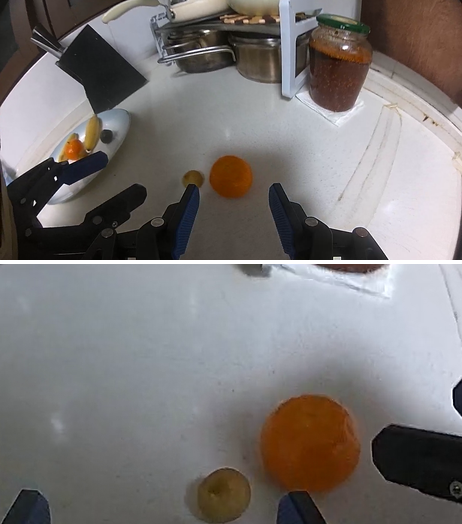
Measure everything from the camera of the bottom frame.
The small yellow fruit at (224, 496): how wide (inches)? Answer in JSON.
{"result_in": 0.9}
